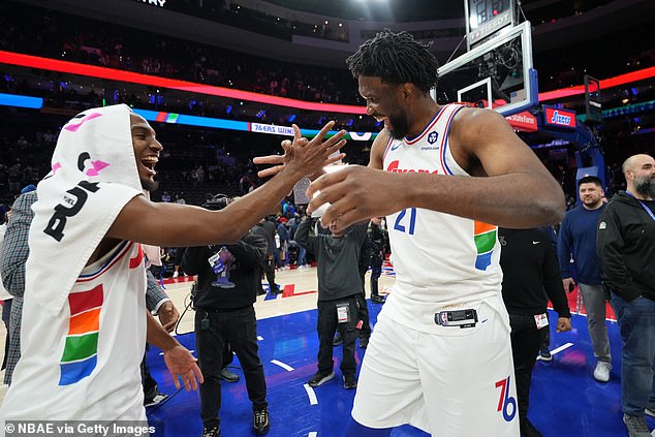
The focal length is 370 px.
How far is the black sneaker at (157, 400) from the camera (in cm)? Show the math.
Opposite edges: (147, 407), (164, 393)
Physical span parallel to the image plane ≈ 22.0 cm
Apparent span = √((164 - 147)² + (407 - 393)²) = 22 px
Distance = focal length × physical span / apparent span = 370 × 22.0 / 22 = 370.0 cm
